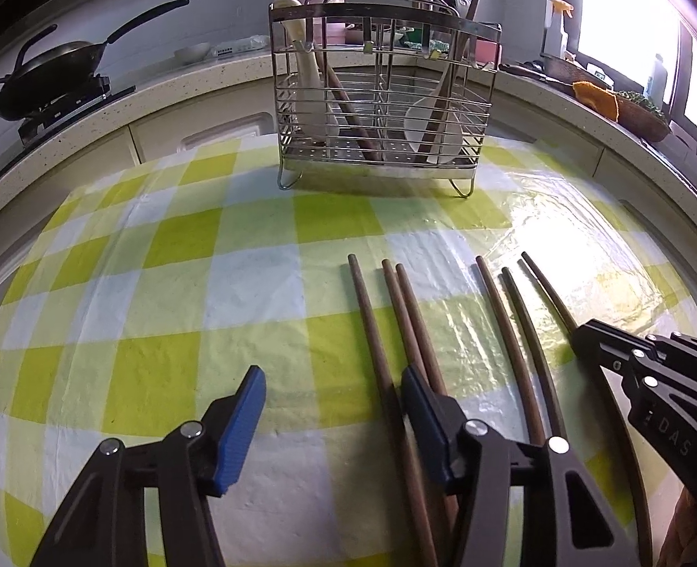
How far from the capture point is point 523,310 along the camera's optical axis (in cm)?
15.3

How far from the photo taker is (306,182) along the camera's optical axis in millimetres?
241

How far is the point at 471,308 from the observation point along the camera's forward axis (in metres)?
0.157

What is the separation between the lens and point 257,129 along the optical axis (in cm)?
45.8

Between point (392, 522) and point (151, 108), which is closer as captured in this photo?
point (392, 522)

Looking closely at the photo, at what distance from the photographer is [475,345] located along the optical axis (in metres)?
0.142

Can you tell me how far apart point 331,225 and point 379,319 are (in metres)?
0.081

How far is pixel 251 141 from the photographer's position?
31.1cm

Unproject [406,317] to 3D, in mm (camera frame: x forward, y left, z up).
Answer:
(148, -29, -17)

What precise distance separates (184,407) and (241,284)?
78mm

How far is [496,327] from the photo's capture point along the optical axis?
0.490 feet

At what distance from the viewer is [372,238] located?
0.635 ft

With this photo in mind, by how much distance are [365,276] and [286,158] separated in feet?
0.375

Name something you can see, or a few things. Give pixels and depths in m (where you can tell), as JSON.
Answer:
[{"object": "orange cloth", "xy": [597, 100]}, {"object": "wire utensil rack", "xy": [384, 103]}, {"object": "green-and-white checked tablecloth", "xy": [167, 290], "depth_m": 0.160}, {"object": "speckled counter", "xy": [182, 86], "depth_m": 0.299}, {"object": "black wok", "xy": [55, 64]}]

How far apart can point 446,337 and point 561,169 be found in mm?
380

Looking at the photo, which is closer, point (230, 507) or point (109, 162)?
point (230, 507)

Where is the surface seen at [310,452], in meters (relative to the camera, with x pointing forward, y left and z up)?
(0.106, 0.015, -0.069)
